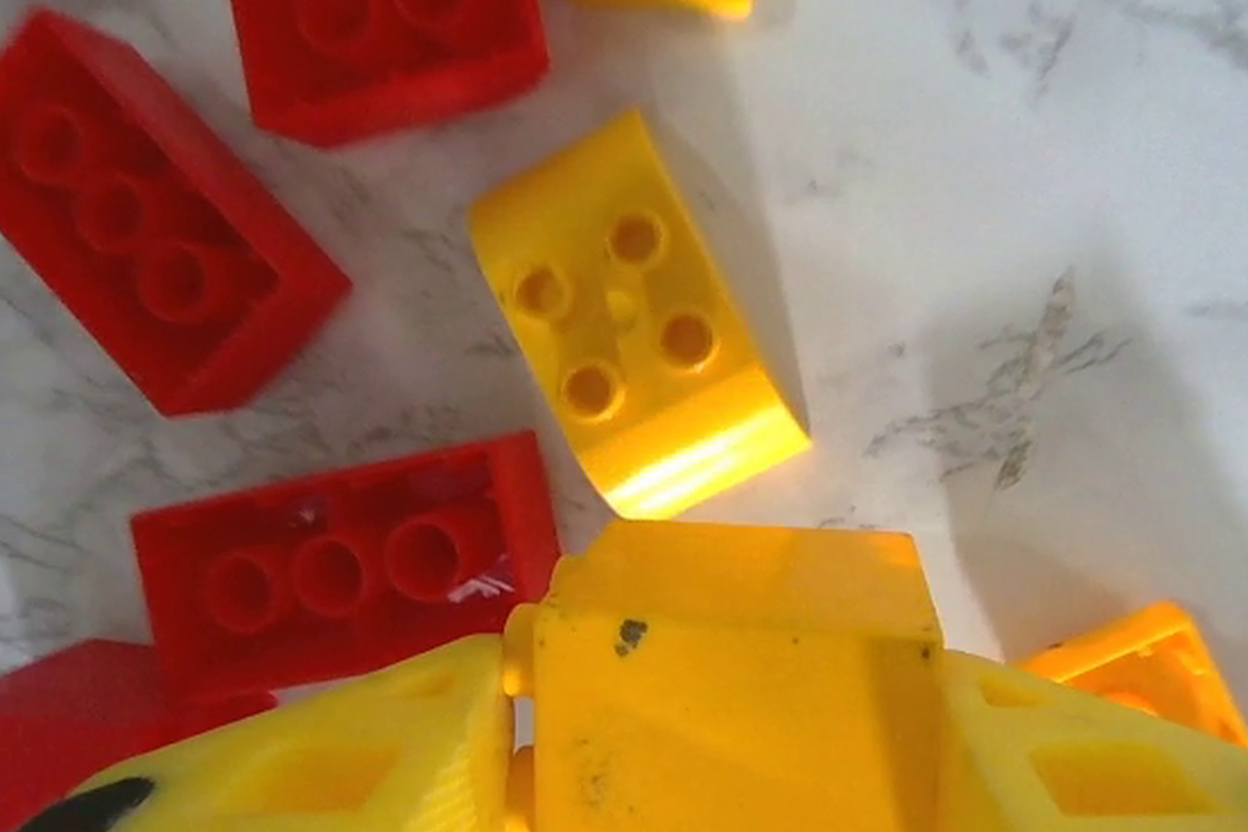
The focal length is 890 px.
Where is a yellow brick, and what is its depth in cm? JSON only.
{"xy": [634, 335], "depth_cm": 13.0}
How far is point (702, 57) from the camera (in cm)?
15.0
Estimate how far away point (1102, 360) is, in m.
0.141
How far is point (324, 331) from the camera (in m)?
0.160
